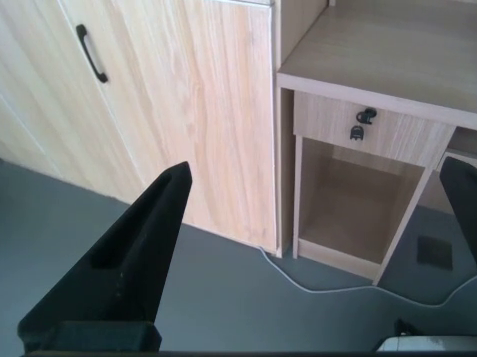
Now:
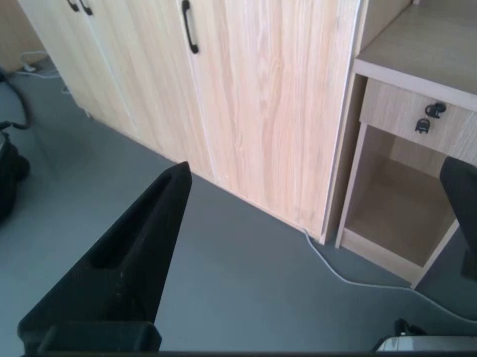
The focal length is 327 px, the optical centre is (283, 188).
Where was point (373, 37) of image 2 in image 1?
[293, 45]
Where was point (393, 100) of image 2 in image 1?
[323, 110]
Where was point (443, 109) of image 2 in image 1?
[374, 114]
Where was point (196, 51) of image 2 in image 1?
[105, 80]
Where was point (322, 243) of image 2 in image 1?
[279, 256]
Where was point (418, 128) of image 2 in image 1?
[353, 136]
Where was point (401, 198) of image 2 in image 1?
[350, 197]
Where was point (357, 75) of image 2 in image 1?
[282, 89]
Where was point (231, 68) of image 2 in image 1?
[148, 94]
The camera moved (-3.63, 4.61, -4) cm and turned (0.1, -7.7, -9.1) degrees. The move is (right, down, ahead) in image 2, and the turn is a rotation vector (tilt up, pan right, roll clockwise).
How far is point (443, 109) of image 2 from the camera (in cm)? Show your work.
In image 1: (374, 114)
Lens distortion: small
Without the rotation = (374, 114) rotated by (-0.1, 7.7, 9.1) degrees = (435, 131)
Disparity in y = 131 - 109 = 22 px
Pixels from centre = 131 - 188 = -57 px
Depth = (focal length * move down - pixels from centre * move ahead) / disparity = (327 * 4.61 - (-57) * (-4)) / 22 = (1507.47 - 228) / 22 = 1279.47 / 22 = 58.2 cm
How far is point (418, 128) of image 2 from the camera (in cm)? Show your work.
In image 1: (353, 136)
Lens distortion: small
Without the rotation = (353, 136) rotated by (-0.1, 7.7, 9.1) degrees = (408, 150)
Disparity in y = 150 - 128 = 22 px
Pixels from centre = 150 - 188 = -38 px
Depth = (focal length * move down - pixels from centre * move ahead) / disparity = (327 * 4.61 - (-38) * (-4)) / 22 = (1507.47 - 152) / 22 = 1355.47 / 22 = 61.6 cm
